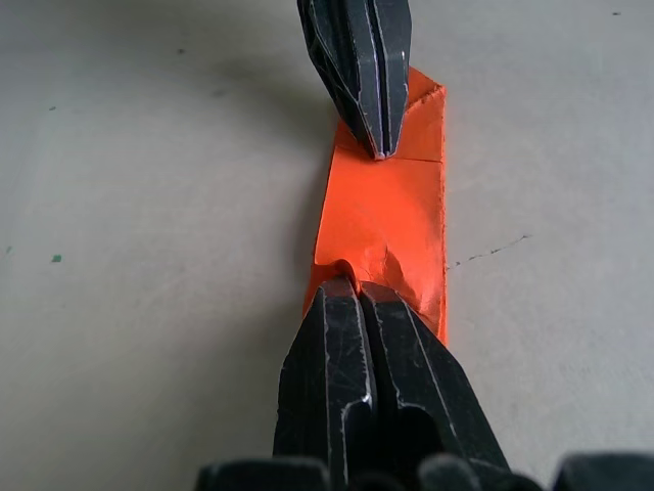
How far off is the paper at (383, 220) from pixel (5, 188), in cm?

12.5 cm.

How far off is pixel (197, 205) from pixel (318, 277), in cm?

4.8 cm.

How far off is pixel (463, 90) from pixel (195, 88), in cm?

10.6 cm.

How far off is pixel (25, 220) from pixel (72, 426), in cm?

6.9 cm.

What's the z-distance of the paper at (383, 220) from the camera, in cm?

11.9 cm.

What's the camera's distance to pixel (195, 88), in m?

0.158 m.

